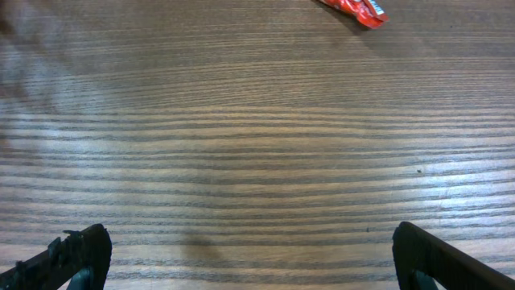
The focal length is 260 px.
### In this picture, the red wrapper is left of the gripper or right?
right

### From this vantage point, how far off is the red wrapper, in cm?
20.4

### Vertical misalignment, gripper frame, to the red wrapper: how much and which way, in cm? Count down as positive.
-7.5

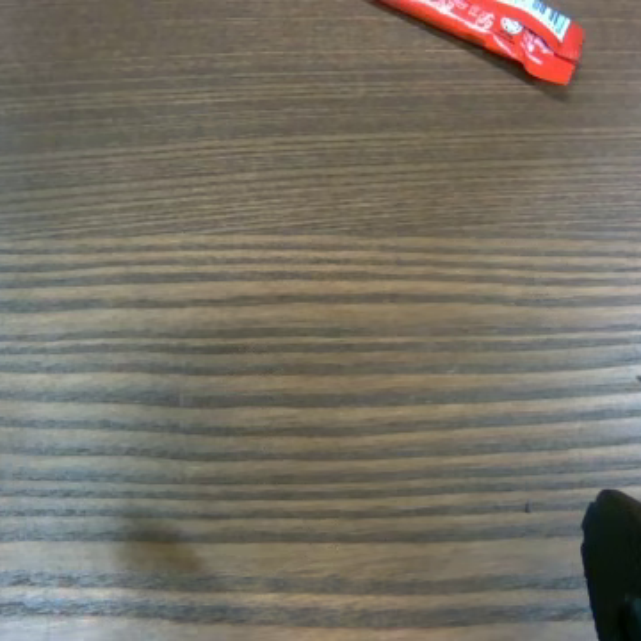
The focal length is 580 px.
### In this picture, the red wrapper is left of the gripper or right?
right

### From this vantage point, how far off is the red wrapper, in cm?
20.5

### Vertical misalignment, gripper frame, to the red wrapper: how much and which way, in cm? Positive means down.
-7.6

